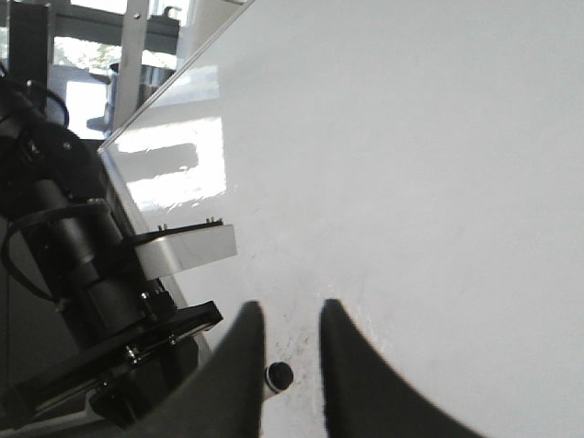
Prompt: Check: the point at (385, 96) nearer than 980 millimeters to camera? (yes/no)
Response: Yes

Prompt: If I drew a straight line from the point at (391, 204) to the point at (495, 173), how long would it be? Use mm.
Response: 96

Prompt: What's the camera's distance to the point at (495, 173)? Use mm.
Response: 390

Prompt: Distance of the point at (314, 232) from the lens? Use mm.
Response: 475

Prompt: Give the 3D distance separating the point at (418, 219) and the point at (449, 179). Use mm.
Response: 46

Prompt: What's the camera depth reading for the point at (391, 204)? Use mm.
Response: 437

Prompt: Give the depth of the point at (306, 326) relative to the camera. Use mm.
Response: 421

Prompt: i need the depth for the point at (449, 179)
Use mm.
Response: 414

